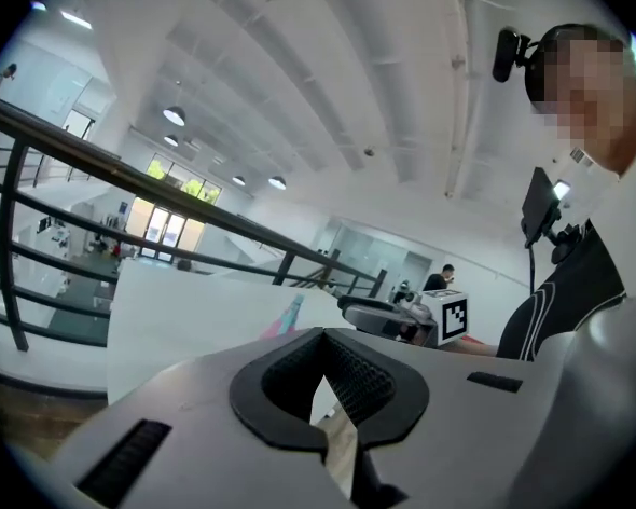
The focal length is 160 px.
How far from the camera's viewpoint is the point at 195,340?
31.5 centimetres

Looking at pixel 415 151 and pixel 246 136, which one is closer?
pixel 415 151

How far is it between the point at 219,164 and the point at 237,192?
5.117 feet

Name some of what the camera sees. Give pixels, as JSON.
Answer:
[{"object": "bottle", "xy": [288, 314]}]

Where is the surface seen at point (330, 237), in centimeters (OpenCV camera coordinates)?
(48.0, -64.7, 623.6)

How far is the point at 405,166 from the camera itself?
3.482 meters

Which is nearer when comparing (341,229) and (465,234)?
(465,234)

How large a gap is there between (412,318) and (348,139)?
4.563 meters

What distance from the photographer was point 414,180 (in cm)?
378.8

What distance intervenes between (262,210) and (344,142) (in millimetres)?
4271

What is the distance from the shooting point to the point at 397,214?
393.8cm

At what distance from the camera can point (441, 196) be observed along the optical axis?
338.4 cm

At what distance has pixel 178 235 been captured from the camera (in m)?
5.675

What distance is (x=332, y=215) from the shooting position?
16.468 ft

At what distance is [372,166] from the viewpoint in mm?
4251

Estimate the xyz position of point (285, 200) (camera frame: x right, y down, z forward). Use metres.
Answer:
(-1.274, -2.107, 6.028)

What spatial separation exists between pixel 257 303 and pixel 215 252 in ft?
23.473

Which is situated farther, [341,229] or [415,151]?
[341,229]
